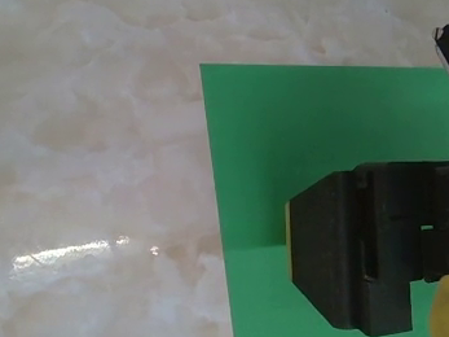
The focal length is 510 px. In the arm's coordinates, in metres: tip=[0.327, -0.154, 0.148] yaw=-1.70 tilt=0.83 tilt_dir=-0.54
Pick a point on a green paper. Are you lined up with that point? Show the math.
Green paper: pixel (289, 126)
Going straight down, the gripper lands at: (47, 278)
Error right in the image ≈ 0.121 m
Error up in the image ≈ 0.078 m
Image right, in the arm's axes = (cos(yaw), sin(yaw)) = (cos(-1.70), sin(-1.70)) = (-0.129, -0.992)
Image up, in the arm's axes = (-sin(yaw), cos(yaw)) = (0.992, -0.129)
Move = error right × image right + error up × image up = 0.121 × (-0.129, -0.992) + 0.078 × (0.992, -0.129) = (0.062, -0.130) m
New position = tip + move = (0.327, -0.154) + (0.062, -0.130) = (0.389, -0.284) m
Length of the move = √(0.062² + (-0.130)²) = 0.144 m
Lined up (within 0.02 m)? 0.144 ≥ 0.02, so no
